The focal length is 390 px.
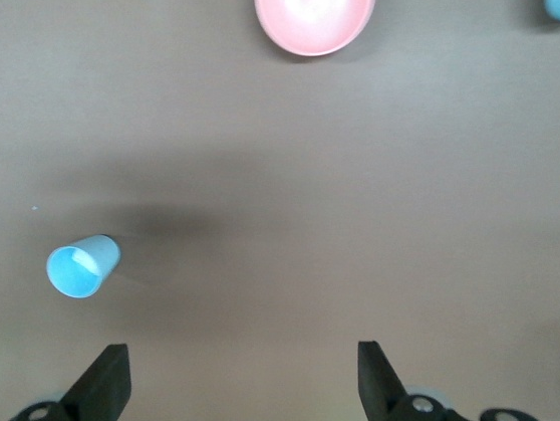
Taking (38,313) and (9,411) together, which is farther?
(9,411)

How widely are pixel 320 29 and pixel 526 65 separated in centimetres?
26.4

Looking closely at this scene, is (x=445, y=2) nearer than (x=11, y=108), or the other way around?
(x=445, y=2)

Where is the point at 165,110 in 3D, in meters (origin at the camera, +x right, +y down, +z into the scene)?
(-0.162, -0.142, 0.542)

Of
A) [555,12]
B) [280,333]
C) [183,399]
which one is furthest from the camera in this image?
[183,399]

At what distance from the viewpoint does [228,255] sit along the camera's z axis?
0.595 metres

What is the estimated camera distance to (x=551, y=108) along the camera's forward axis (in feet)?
1.650

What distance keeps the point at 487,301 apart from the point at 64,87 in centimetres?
69.3

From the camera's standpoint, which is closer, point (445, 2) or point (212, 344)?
point (445, 2)

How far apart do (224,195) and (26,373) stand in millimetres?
508

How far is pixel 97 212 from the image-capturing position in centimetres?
59.3

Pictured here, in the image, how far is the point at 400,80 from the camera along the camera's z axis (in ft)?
1.667

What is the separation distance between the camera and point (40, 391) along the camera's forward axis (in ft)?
2.291

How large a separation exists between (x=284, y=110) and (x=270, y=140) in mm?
45

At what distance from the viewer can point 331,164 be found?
1.788 ft

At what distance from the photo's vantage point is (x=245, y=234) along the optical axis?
0.584 metres

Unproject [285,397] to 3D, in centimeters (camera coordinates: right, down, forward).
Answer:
(0.9, 31.6, 65.8)

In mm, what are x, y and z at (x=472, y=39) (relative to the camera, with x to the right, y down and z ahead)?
(242, -215, 488)

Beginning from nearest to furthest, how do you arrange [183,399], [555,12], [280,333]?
[555,12], [280,333], [183,399]

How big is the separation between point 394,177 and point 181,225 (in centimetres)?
32.1

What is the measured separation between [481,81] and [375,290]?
0.322m

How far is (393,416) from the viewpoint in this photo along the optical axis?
0.102 m

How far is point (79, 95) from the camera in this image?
0.545 meters
